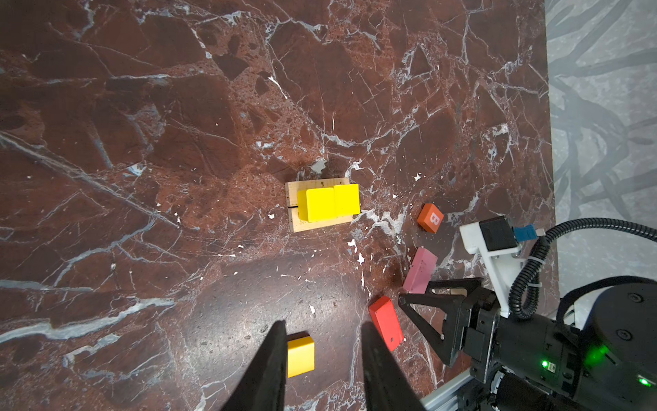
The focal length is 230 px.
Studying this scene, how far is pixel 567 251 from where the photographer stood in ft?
1.773

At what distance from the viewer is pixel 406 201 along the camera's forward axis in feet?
1.091

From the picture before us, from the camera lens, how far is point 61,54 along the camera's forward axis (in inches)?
7.17

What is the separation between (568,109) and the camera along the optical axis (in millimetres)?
514

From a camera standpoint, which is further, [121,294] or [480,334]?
[480,334]

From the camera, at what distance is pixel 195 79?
0.221 m

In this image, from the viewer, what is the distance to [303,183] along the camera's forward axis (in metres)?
0.252

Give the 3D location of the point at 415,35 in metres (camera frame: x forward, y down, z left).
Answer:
(0.337, -0.231, -0.128)

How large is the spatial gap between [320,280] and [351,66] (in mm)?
252

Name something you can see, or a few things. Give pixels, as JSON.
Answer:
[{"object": "tan plank", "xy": [323, 226]}]

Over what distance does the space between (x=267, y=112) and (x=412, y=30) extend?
0.826 feet

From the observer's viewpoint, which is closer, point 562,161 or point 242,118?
point 242,118

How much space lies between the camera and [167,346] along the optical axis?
0.213 metres

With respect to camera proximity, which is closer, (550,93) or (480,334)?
(480,334)

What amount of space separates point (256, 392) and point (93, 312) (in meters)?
0.221

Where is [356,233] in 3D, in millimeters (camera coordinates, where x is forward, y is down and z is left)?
(297, 34, -37)

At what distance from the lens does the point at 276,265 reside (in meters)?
0.255

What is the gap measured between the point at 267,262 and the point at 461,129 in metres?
0.361
